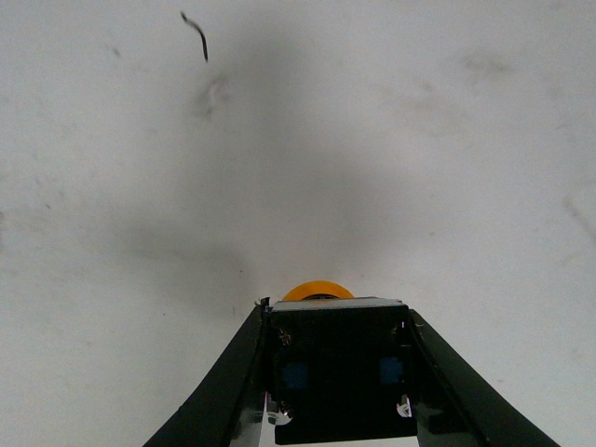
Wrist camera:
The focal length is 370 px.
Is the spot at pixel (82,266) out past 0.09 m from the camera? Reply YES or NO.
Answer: YES.
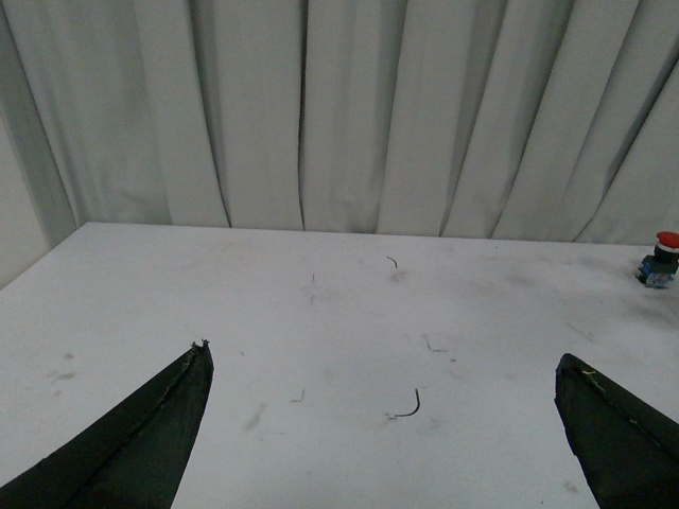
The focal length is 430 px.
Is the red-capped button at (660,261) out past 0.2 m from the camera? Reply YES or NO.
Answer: YES.
